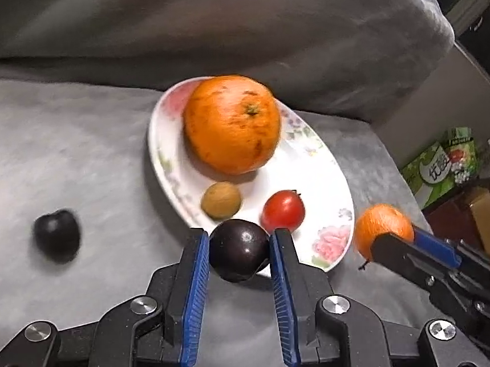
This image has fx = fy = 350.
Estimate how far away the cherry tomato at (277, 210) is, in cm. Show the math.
Physical size ≈ 3.2 cm
Edge pixels: (262, 210), (305, 212)
Size in pixels = √((305 - 262)² + (212 - 210)²) = 43 px
Distance = focal length · physical size / size in pixels = 350 · 3.2 / 43 = 26.0 cm
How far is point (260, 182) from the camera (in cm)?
29.1
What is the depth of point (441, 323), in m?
0.067
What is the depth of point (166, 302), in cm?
8.4
